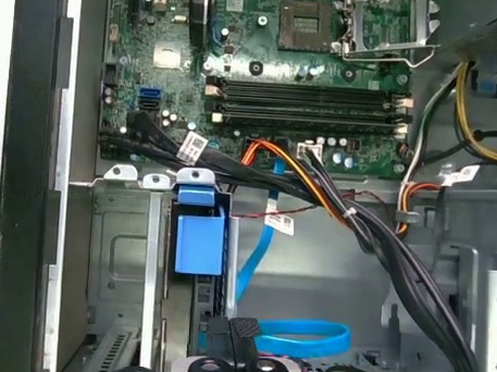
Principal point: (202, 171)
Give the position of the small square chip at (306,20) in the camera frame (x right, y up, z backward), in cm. (8.3, 12.1, -34.5)
